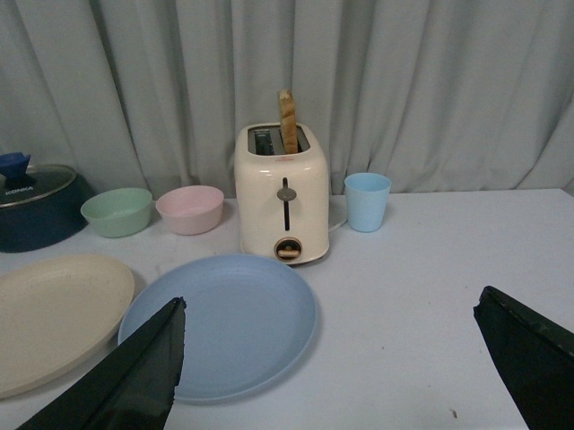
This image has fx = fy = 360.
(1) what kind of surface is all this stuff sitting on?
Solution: a plain white tabletop
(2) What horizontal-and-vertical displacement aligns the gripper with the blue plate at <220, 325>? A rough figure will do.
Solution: 9 centimeters to the left, 26 centimeters down
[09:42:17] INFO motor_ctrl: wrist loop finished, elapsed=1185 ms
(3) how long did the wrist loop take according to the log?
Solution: the log says it took 1185 ms.
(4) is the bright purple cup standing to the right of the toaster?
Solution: the cup to the right of the toaster is light blue, not purple.
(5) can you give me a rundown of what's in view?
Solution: there's a cream toaster with a slice of bread sticking out, standing on a white surface in front of a pale curtain. around it are a blue plate, a beige plate, a green bowl, a pink bowl, a light blue cup and a dark pot with a lid. two dark gripper fingers poke in from the lower left and right.
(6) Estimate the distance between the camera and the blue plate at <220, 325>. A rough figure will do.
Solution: 44 centimeters
